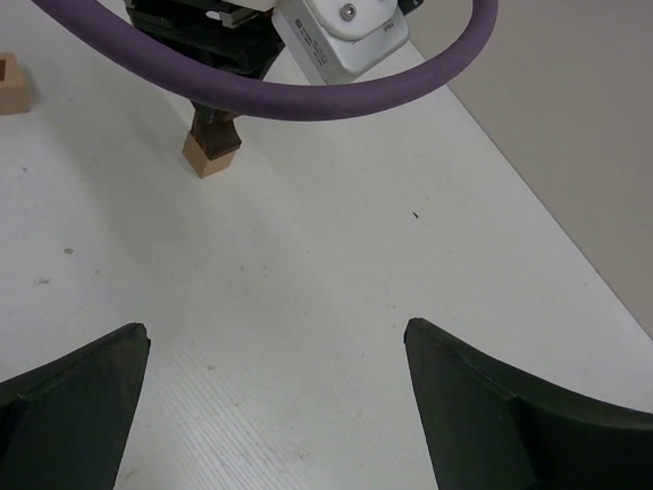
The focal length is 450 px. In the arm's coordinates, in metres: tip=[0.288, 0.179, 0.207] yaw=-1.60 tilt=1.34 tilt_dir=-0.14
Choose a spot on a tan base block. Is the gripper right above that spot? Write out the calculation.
Tan base block: pixel (204, 166)
Where the gripper would land: (176, 411)
Offset right in the image ≈ 0.001 m
Offset up in the image ≈ 0.186 m
Image right, in the arm's axes = (cos(yaw), sin(yaw)) = (cos(-1.60), sin(-1.60)) = (-0.029, -1.000)
Image up, in the arm's axes = (-sin(yaw), cos(yaw)) = (1.000, -0.029)
Move = offset right * image right + offset up * image up = 0.001 * (-0.029, -1.000) + 0.186 * (1.000, -0.029) = (0.186, -0.006) m
Target = tip + move = (0.288, 0.179) + (0.186, -0.006) = (0.474, 0.173) m
Distance to move = sqrt(0.186^2 + (-0.006)^2) = 0.186 m
Lined up (within 0.02 m)? 0.186 >= 0.02, so no
